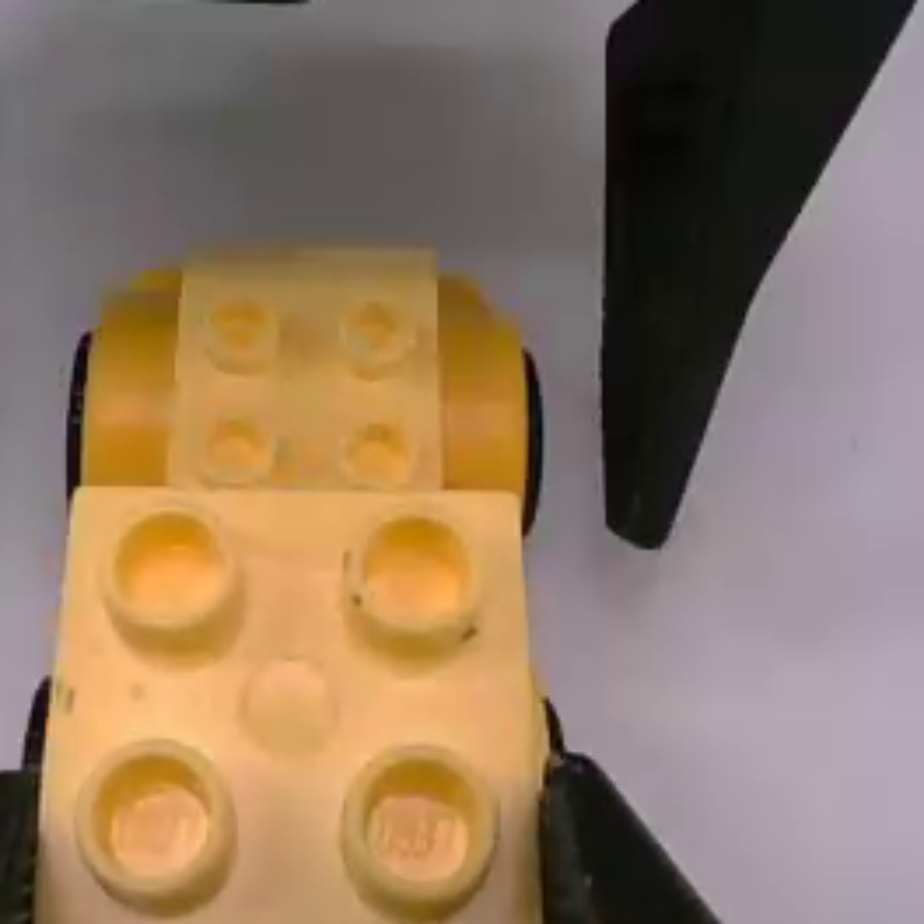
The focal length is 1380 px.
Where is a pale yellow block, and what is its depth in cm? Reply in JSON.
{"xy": [288, 883], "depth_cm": 8.4}
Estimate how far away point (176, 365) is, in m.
0.166
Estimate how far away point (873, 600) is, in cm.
19.4
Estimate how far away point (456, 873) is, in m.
0.081
